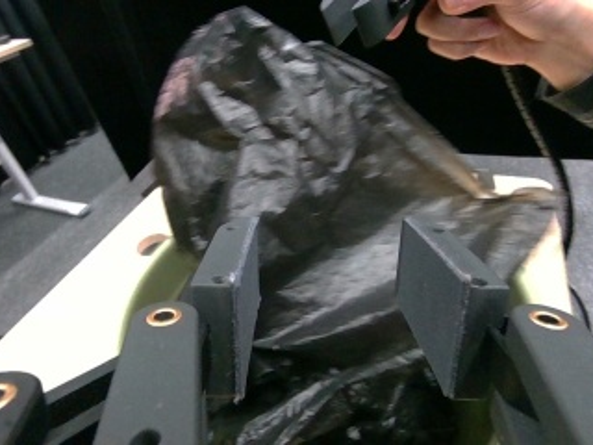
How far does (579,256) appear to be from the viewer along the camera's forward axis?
1.278 m

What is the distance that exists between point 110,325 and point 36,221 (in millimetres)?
1731

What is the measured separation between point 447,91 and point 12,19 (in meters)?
2.175

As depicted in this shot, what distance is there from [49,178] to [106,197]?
505mm

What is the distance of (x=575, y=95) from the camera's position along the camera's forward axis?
0.315 m

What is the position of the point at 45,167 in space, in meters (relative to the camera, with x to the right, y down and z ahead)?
(-1.445, -0.314, 2.296)

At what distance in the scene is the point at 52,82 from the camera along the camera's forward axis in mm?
2297

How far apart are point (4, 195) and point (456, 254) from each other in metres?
2.574

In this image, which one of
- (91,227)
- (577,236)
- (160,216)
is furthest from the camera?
(91,227)

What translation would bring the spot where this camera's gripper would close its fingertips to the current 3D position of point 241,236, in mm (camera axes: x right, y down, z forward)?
(-22, -4, -20)

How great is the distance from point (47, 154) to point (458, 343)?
108.87 inches

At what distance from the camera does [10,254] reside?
171.2cm

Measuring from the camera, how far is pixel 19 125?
2.178 m

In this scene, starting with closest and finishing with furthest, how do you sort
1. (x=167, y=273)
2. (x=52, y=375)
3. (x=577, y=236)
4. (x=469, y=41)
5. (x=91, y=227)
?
1. (x=167, y=273)
2. (x=469, y=41)
3. (x=52, y=375)
4. (x=577, y=236)
5. (x=91, y=227)

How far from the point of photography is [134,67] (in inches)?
60.17

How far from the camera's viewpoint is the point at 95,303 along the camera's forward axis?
0.499 m

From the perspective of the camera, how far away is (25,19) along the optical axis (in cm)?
209.2

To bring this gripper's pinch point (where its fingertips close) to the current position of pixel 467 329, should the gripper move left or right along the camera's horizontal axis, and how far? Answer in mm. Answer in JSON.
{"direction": "right", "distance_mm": 22}

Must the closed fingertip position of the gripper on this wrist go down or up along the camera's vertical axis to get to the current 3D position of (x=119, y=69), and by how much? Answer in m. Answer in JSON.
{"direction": "up", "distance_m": 0.588}

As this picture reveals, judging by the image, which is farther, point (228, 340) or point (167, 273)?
point (167, 273)

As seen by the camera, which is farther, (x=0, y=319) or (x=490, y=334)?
(x=0, y=319)

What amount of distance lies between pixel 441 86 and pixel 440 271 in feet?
4.274

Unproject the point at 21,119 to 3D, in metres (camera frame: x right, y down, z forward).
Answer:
(-1.505, -0.563, 2.178)

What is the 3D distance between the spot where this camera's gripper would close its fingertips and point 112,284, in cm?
48.5

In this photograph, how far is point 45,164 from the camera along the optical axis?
232.2cm

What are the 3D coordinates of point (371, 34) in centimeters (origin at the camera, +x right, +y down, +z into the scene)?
(4.4, -10.9, 23.3)
